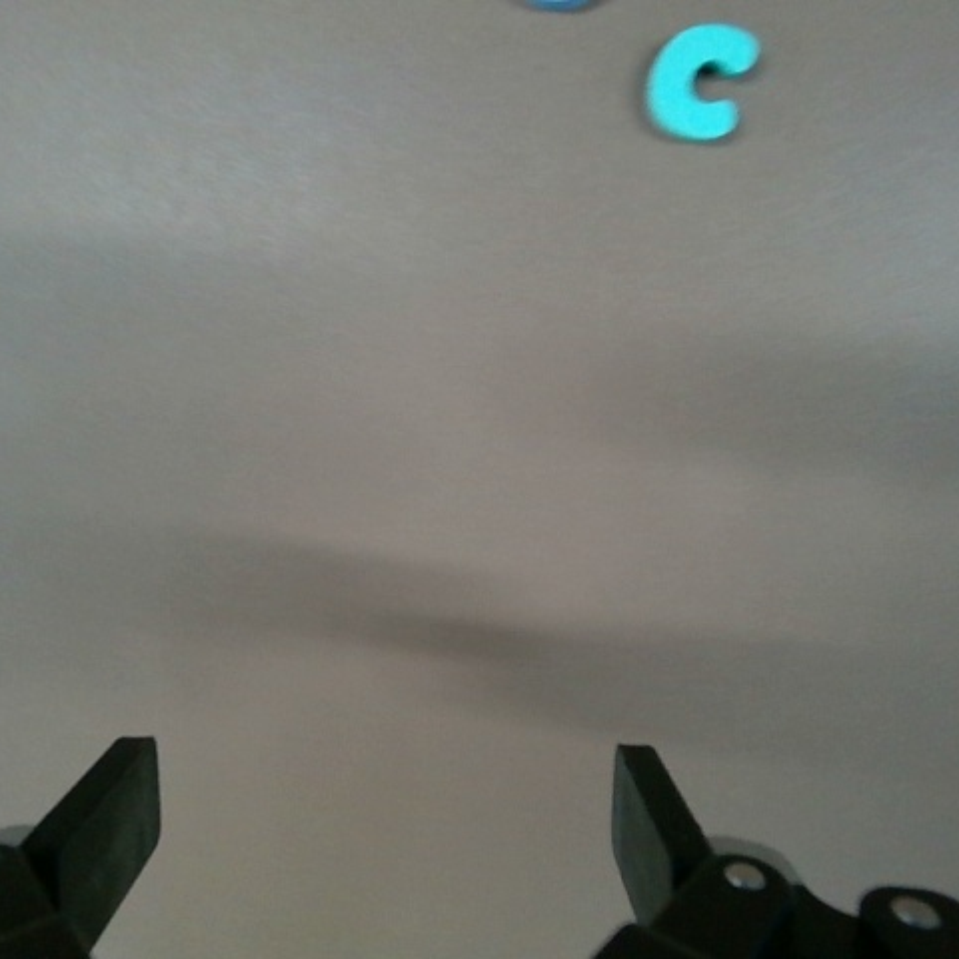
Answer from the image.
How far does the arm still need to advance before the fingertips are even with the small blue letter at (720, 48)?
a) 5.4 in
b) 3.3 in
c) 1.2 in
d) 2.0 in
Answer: c
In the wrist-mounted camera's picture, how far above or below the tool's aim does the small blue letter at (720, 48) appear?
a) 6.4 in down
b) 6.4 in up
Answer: b
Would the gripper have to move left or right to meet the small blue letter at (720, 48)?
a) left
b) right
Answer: b
